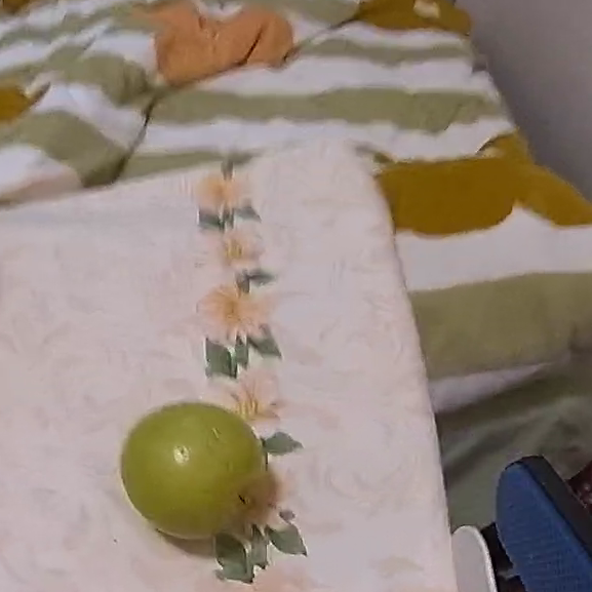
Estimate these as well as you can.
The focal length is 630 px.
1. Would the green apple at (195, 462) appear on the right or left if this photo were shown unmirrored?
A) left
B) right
A
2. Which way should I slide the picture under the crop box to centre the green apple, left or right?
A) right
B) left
A
